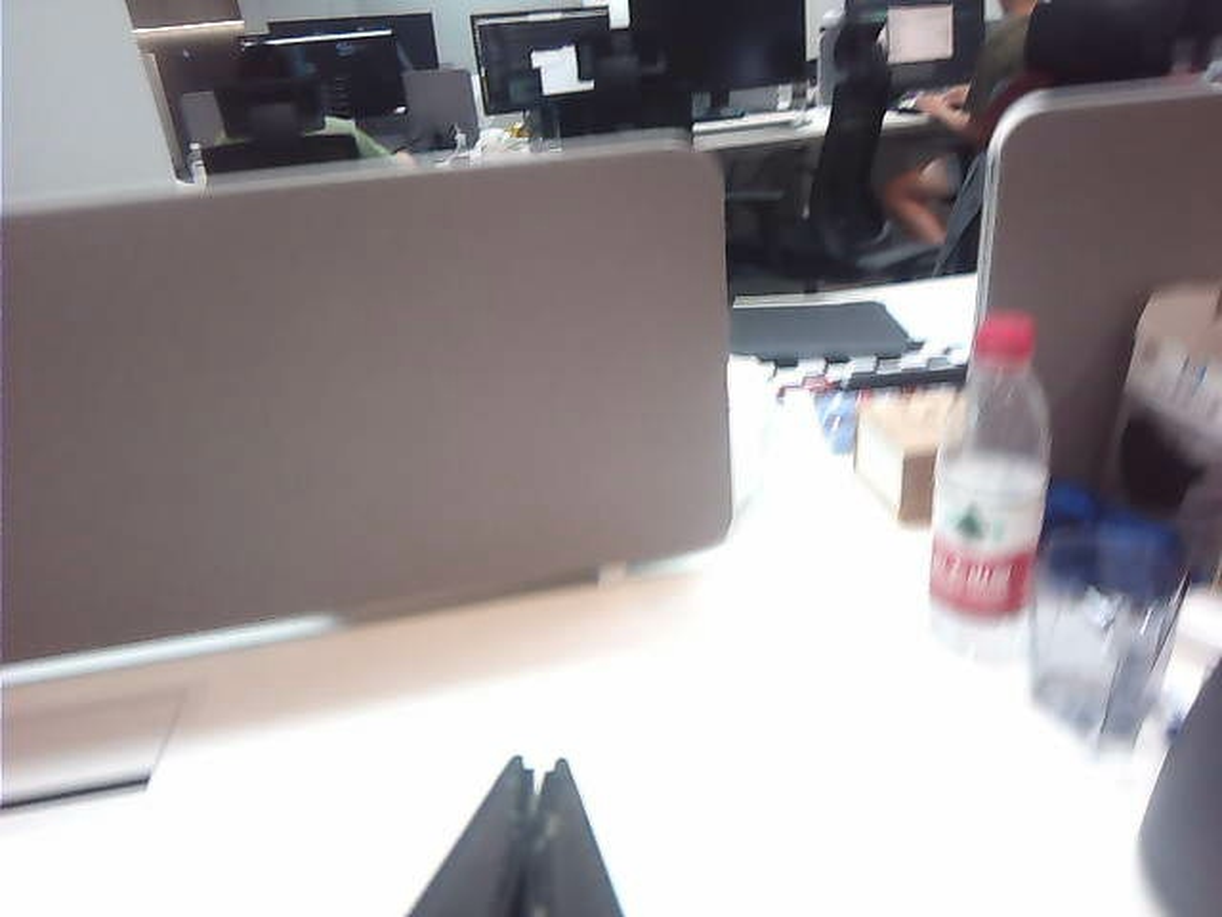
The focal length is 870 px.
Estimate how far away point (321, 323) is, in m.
0.583
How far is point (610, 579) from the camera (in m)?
0.731
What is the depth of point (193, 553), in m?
0.642
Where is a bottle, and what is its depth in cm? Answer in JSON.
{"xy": [990, 478], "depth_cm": 56.6}
